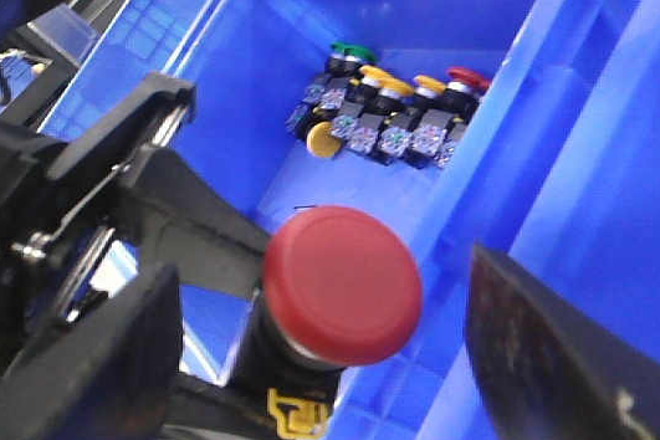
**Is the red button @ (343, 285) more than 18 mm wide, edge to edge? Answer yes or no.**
yes

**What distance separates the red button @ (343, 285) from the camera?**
Looks like 14.6 cm.

